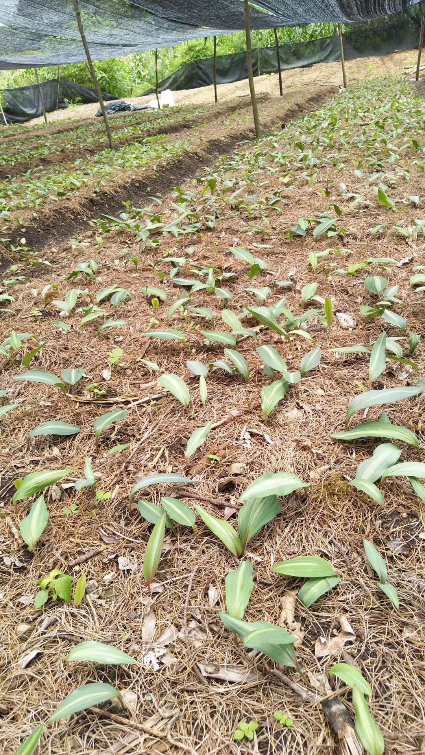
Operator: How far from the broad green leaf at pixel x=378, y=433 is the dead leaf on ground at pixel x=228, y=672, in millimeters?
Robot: 533 millimeters
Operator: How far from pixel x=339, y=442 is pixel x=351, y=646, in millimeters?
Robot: 382 millimeters
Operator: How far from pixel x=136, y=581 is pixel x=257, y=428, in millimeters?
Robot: 399 millimeters
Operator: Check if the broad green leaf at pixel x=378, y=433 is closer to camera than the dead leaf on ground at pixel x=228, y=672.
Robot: Nope
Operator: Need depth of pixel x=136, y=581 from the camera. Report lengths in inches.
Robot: 36.8 inches
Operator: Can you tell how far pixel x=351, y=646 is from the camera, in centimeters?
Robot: 86.1 centimeters
